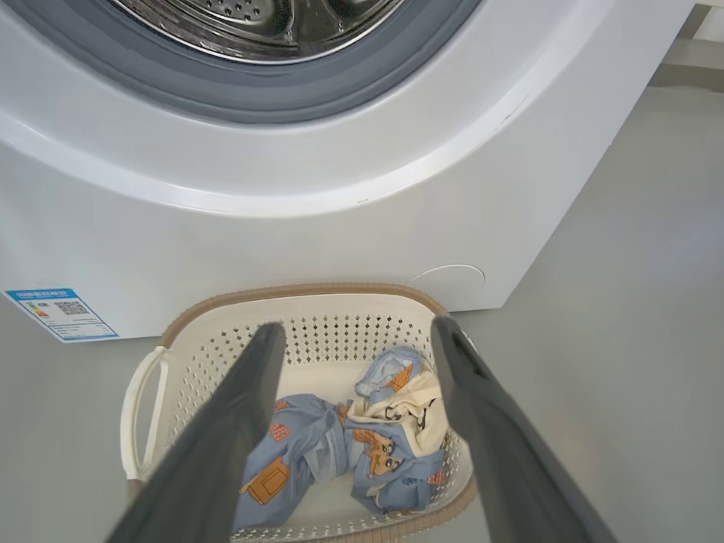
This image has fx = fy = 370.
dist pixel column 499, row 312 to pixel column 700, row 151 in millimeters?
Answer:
755 mm
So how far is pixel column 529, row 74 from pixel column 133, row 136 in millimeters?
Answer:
283 mm
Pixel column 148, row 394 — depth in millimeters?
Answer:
343 mm
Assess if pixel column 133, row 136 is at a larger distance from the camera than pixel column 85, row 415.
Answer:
No
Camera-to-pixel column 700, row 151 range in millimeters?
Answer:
832 mm
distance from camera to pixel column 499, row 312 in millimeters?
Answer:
537 mm
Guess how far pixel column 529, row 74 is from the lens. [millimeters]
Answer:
257 mm
